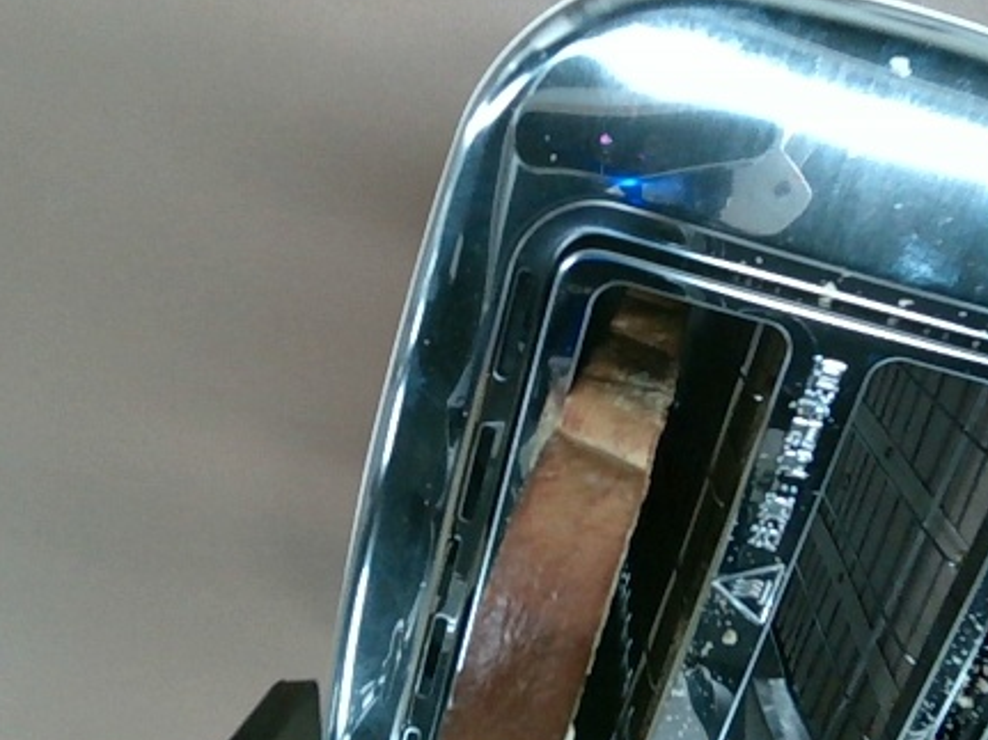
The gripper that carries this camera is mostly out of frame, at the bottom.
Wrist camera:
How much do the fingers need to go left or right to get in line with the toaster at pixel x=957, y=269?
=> 2.9 inches right
